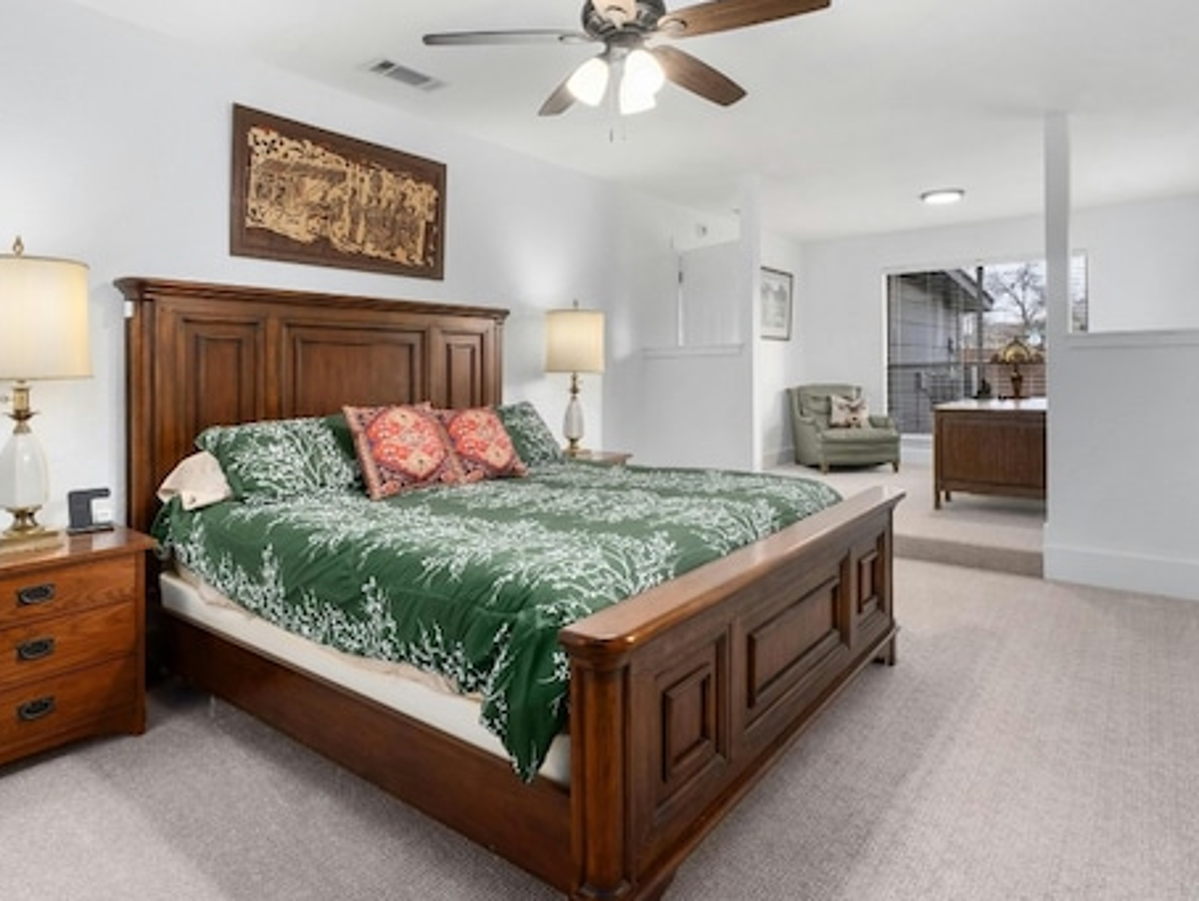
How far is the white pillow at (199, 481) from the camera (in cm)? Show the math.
Opposite edges: (157, 497), (224, 472)
Actual size: about 25.6 cm
Size in the image = sqrt((224 - 157)^2 + (497 - 472)^2) = 72 px
Focal length: about 780 px
Distance = focal length * actual size / size in the image = 780 * 25.6 / 72 = 277.3 cm
